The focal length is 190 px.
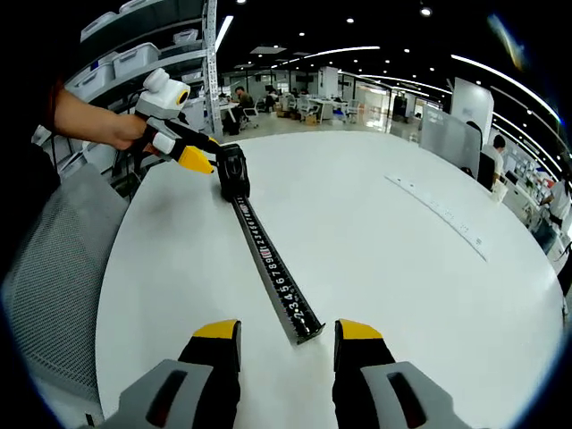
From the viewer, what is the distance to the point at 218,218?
26.6 cm

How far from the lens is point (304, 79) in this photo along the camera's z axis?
487.0 cm

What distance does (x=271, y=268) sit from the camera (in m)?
0.187

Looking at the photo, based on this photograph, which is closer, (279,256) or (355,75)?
(279,256)

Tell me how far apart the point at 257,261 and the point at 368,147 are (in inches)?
21.38

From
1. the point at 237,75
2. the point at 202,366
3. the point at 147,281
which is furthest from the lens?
the point at 237,75

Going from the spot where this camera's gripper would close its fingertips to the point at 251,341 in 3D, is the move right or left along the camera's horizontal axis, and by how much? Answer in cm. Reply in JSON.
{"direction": "left", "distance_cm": 3.6}

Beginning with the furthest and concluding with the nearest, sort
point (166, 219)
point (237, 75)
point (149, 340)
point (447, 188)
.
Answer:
point (237, 75) > point (447, 188) > point (166, 219) > point (149, 340)

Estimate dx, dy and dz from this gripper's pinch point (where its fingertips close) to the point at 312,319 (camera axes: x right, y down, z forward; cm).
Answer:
(1.6, 1.4, 1.7)

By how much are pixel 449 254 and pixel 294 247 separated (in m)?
0.230

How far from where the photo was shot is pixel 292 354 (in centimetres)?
13.2

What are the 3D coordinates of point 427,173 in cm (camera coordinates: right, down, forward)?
(38.7, -15.1, 40.8)

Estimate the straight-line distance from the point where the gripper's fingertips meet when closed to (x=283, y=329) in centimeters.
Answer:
3.7

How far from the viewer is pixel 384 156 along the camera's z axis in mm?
475

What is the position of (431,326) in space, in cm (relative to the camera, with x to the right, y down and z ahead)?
(14.7, 10.2, 13.4)

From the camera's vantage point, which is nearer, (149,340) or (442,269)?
(149,340)

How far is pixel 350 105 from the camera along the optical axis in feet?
14.020

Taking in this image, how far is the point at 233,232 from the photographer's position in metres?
0.242

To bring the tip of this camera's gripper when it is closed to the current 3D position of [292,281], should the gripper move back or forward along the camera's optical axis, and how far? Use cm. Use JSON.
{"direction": "forward", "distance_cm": 5.0}

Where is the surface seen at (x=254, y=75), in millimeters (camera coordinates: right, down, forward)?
(-1093, -4850, 4507)

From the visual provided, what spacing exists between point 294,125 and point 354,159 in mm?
4173

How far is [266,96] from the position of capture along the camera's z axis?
4.799m

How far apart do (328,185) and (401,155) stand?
384 mm

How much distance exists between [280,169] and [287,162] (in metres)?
0.042

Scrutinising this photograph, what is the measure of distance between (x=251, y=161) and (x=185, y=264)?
0.324 m

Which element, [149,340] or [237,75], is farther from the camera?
[237,75]

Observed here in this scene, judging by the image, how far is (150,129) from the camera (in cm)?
17.4
